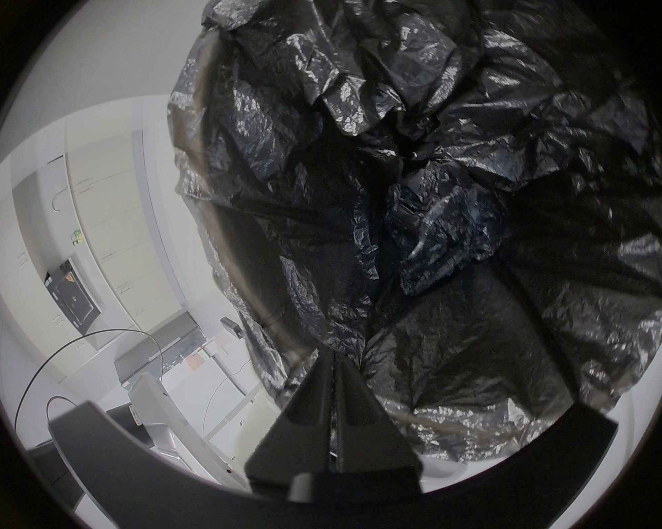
how much deeper in the frame is the spot at [190, 321] than the spot at [169, 287]
Answer in a sentence. -> Behind the spot at [169, 287], at a greater camera distance, sits the spot at [190, 321], by 0.55 metres.
Estimate the distance from the camera to the spot at [169, 306]. Answer in a sentence. -> Along the camera's viewing axis, the spot at [169, 306] is 1.86 metres out.
Tell me the distance between the spot at [169, 306] and the spot at [190, 321]. Answer in a sentence. -> The distance separating the spot at [169, 306] and the spot at [190, 321] is roughly 0.54 metres.
